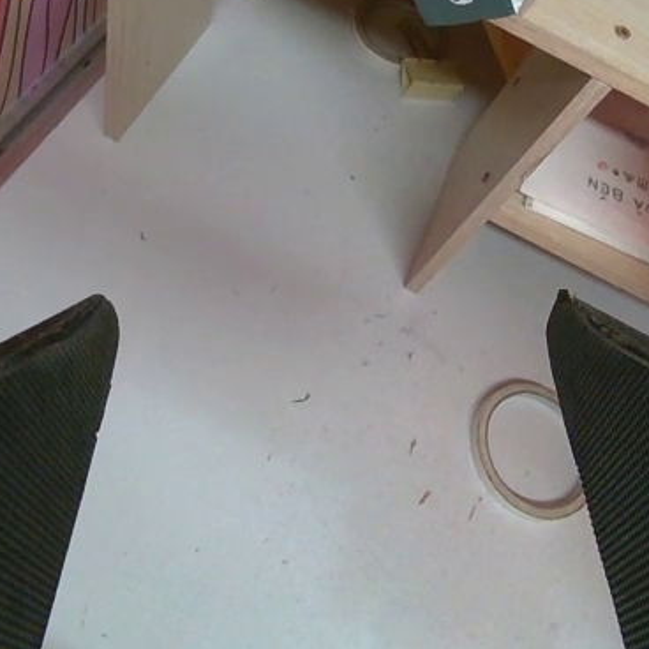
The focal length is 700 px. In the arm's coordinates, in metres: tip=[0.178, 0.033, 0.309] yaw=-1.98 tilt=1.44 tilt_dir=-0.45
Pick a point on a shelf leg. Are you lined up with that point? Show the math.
Shelf leg: pixel (547, 96)
Where the gripper would land if lowered straight down: (177, 526)
Gap right in the picture ≈ 0.159 m
Gap up in the picture ≈ 0.205 m
Picture right, in the arm's axes = (cos(yaw), sin(yaw)) = (cos(-1.98), sin(-1.98)) = (-0.398, -0.917)
Picture up, in the arm's axes = (-sin(yaw), cos(yaw)) = (0.917, -0.398)
Move = gap right × picture right + gap up × picture up = 0.159 × (-0.398, -0.917) + 0.205 × (0.917, -0.398) = (0.125, -0.227) m
New position = tip + move = (0.178, 0.033) + (0.125, -0.227) = (0.303, -0.194) m
Distance to move = √(0.125² + (-0.227)²) = 0.259 m
Lined up (within 0.02 m)? 0.259 ≥ 0.02, so no
